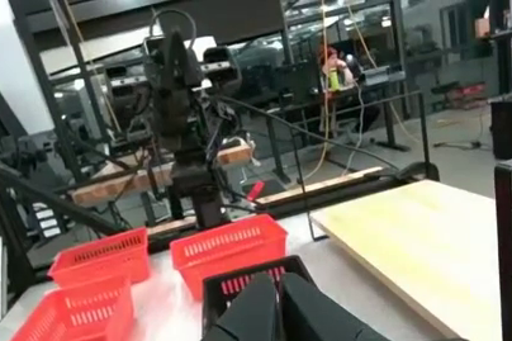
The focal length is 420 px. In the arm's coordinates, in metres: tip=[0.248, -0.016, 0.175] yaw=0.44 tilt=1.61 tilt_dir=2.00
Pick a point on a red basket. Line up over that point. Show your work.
Red basket: pixel (217, 260)
Spot straight below the gripper: below the picture
Gap right in the picture ~ -0.083 m
Gap up in the picture ~ 0.392 m
Picture right, in the arm's axes = (cos(yaw), sin(yaw)) = (cos(0.44), sin(0.44)) = (0.905, 0.426)
Picture up, in the arm's axes = (-sin(yaw), cos(yaw)) = (-0.426, 0.905)
Move = gap right * picture right + gap up * picture up = -0.083 * (0.905, 0.426) + 0.392 * (-0.426, 0.905) = (-0.242, 0.319) m
Goal = tip + move = (0.248, -0.016) + (-0.242, 0.319) = (0.006, 0.303) m
Length of the move = sqrt((-0.242)**2 + 0.319**2) = 0.400 m
Lined up before the move (within 0.02 m)? 0.400 >= 0.02, so no
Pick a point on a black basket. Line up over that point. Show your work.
Black basket: pixel (223, 285)
Spot straight below the gripper: below the picture
Gap right in the picture ~ -0.071 m
Gap up in the picture ~ 0.316 m
Picture right, in the arm's axes = (cos(yaw), sin(yaw)) = (cos(0.44), sin(0.44)) = (0.905, 0.426)
Picture up, in the arm's axes = (-sin(yaw), cos(yaw)) = (-0.426, 0.905)
Move = gap right * picture right + gap up * picture up = -0.071 * (0.905, 0.426) + 0.316 * (-0.426, 0.905) = (-0.199, 0.256) m
Goal = tip + move = (0.248, -0.016) + (-0.199, 0.256) = (0.049, 0.240) m
Length of the move = sqrt((-0.199)**2 + 0.256**2) = 0.324 m
Lined up before the move (within 0.02 m)? 0.324 >= 0.02, so no
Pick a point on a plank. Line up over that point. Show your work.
Plank: pixel (415, 230)
Spot straight below the gripper: below the picture
Gap right in the picture ~ 0.157 m
Gap up in the picture ~ 0.359 m
Picture right, in the arm's axes = (cos(yaw), sin(yaw)) = (cos(0.44), sin(0.44)) = (0.905, 0.426)
Picture up, in the arm's axes = (-sin(yaw), cos(yaw)) = (-0.426, 0.905)
Move = gap right * picture right + gap up * picture up = 0.157 * (0.905, 0.426) + 0.359 * (-0.426, 0.905) = (-0.011, 0.392) m
Goal = tip + move = (0.248, -0.016) + (-0.011, 0.392) = (0.237, 0.376) m
Length of the move = sqrt((-0.011)**2 + 0.392**2) = 0.392 m
Lined up before the move (within 0.02 m)? 0.392 >= 0.02, so no
